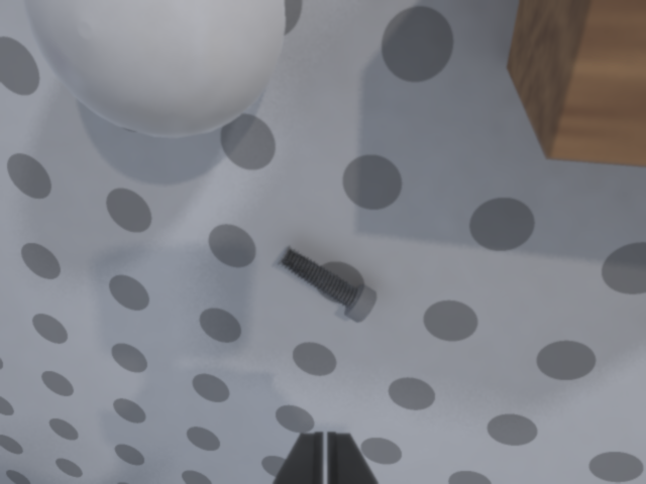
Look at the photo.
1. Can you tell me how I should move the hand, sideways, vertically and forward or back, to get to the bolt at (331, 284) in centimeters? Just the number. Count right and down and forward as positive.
[0.3, -1.1, 8.0]
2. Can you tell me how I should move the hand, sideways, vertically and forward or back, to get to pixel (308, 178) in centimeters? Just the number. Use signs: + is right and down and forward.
[-0.6, -5.5, 8.3]
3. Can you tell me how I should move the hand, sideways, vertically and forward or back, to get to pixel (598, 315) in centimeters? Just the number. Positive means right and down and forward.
[10.7, -0.4, 6.8]
